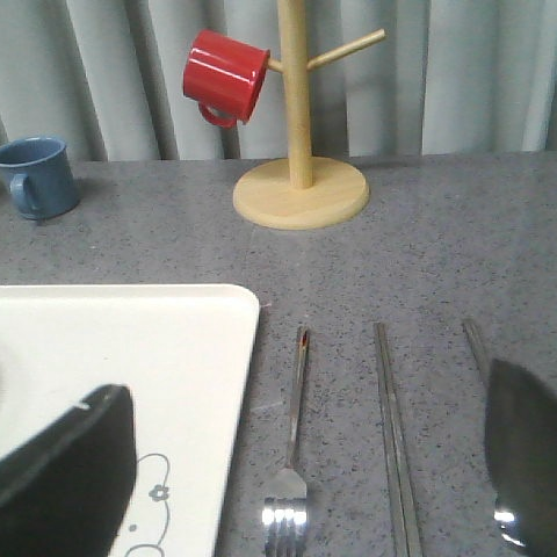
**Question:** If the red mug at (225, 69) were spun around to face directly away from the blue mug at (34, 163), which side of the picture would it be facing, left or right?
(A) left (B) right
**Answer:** B

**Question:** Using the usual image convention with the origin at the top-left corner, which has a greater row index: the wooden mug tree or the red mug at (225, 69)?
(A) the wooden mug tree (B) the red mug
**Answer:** A

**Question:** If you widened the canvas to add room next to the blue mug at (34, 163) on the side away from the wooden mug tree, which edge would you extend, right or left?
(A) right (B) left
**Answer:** B

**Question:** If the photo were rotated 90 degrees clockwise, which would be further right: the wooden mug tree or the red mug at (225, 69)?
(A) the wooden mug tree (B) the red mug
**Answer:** B

